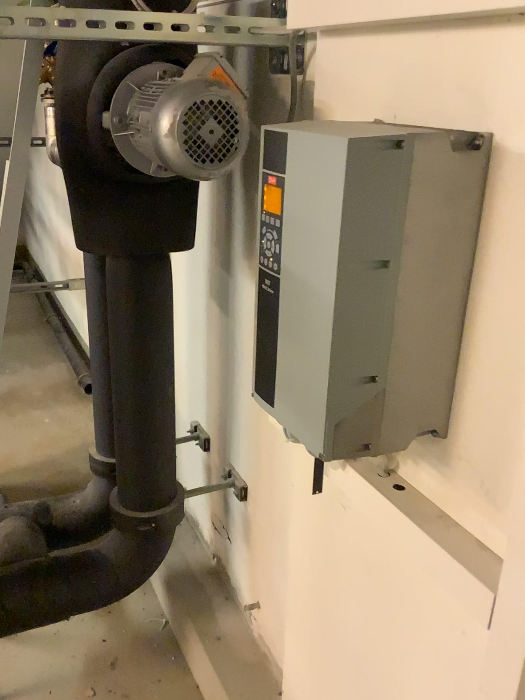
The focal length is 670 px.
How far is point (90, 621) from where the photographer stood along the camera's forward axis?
81.4 inches

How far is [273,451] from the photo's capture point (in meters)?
1.55

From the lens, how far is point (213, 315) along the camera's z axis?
1889mm

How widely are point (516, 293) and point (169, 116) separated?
0.58 m

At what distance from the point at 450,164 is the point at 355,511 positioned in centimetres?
65

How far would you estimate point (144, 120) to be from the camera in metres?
1.06

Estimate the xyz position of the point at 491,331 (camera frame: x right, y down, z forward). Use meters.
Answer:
(0.29, -0.02, 0.86)

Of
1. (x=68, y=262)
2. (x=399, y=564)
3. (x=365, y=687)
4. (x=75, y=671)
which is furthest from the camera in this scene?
(x=68, y=262)

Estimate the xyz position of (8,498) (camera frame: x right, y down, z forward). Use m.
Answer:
(-0.98, 0.57, 2.59)

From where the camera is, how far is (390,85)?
961 mm

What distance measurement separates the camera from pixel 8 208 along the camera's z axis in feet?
7.00

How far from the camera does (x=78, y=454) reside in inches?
116

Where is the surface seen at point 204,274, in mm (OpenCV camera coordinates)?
(-162, -209, 1857)

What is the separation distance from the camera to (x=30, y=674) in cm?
185

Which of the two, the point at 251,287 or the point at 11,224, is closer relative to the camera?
the point at 251,287

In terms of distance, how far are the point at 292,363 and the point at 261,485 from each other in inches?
33.1

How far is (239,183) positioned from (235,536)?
994 mm

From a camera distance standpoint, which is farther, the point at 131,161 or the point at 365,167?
the point at 131,161

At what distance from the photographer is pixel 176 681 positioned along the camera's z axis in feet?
6.14

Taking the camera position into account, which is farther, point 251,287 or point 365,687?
point 251,287

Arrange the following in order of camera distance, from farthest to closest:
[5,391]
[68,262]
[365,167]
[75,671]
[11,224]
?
1. [68,262]
2. [5,391]
3. [11,224]
4. [75,671]
5. [365,167]

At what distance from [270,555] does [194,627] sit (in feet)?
1.42

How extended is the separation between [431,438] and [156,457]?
866 mm
